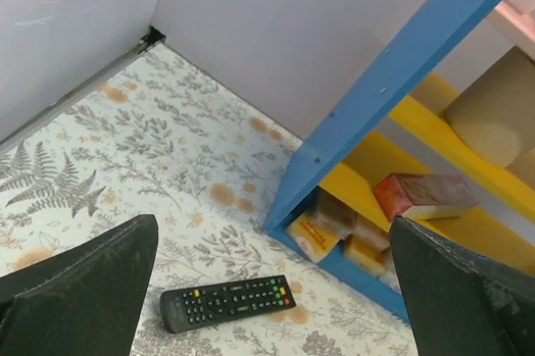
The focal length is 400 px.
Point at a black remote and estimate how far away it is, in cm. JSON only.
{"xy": [228, 302], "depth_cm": 47.6}
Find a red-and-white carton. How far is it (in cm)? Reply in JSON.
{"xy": [424, 194], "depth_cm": 54.8}
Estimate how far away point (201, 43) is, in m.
0.76
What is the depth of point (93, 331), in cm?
10.0
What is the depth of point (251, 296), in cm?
50.0
